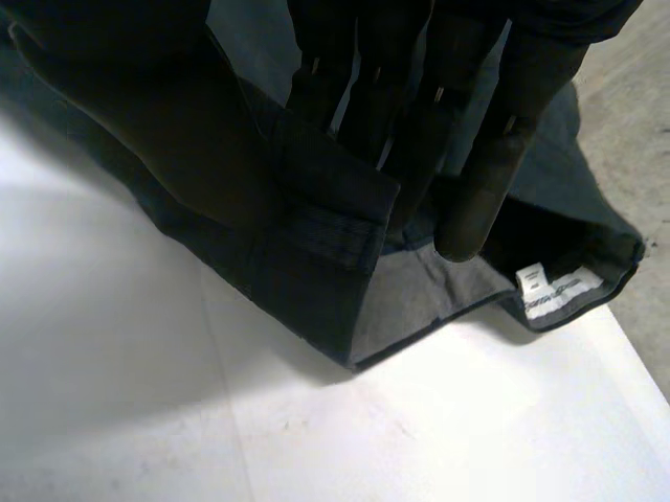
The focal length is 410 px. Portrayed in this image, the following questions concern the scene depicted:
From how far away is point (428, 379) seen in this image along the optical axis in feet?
0.608

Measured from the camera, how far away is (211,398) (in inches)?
4.64

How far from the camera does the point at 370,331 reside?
0.173 m

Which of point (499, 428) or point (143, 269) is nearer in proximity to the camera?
point (143, 269)

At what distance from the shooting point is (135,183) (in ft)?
0.449

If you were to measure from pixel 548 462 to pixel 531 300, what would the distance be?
9.1 cm

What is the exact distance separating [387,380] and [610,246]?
0.176m

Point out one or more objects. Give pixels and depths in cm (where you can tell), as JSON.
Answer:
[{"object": "waistband", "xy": [315, 231]}, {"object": "white label", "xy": [555, 288], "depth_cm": 25.9}]

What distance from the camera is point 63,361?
10.0 centimetres

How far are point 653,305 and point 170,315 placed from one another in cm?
56.2

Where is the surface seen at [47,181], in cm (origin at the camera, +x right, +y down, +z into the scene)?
(-8.5, -2.0, 12.2)

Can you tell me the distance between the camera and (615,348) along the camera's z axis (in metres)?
0.422

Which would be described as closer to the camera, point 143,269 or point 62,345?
point 62,345

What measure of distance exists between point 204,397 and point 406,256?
5.12 inches

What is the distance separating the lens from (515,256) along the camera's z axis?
0.282 metres

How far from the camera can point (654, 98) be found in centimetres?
48.8

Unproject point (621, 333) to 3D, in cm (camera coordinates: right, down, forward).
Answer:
(34.6, 10.2, 48.7)
